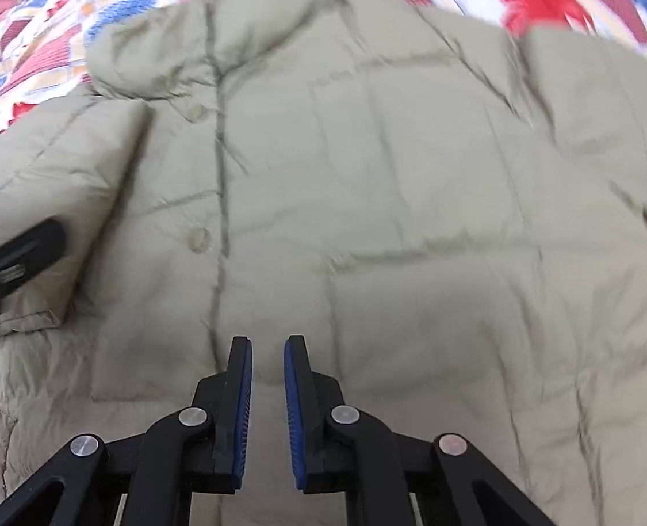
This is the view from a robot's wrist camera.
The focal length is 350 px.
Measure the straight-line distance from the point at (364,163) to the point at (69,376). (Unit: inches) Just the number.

8.7

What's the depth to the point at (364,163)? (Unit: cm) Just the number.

18.7

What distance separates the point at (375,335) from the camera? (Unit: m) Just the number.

0.159

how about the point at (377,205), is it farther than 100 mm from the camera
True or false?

True

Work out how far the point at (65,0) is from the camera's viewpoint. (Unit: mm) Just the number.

336

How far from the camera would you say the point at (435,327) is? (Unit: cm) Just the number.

15.3

